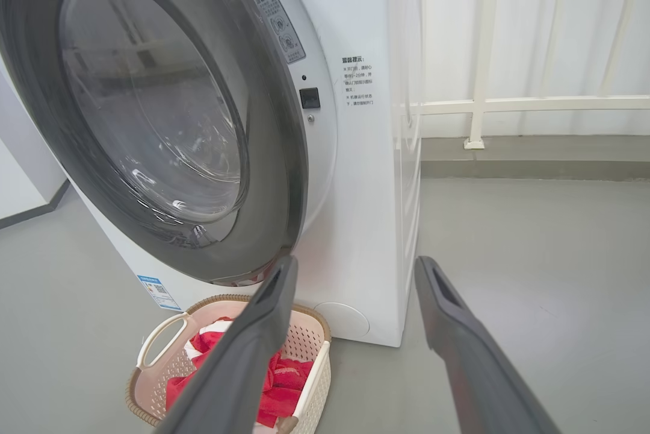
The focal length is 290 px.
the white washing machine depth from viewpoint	0.487 meters
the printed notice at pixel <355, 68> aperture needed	0.032 meters
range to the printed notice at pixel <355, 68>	0.303 meters
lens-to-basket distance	0.546 meters
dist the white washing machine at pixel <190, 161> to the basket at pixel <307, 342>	0.377 meters
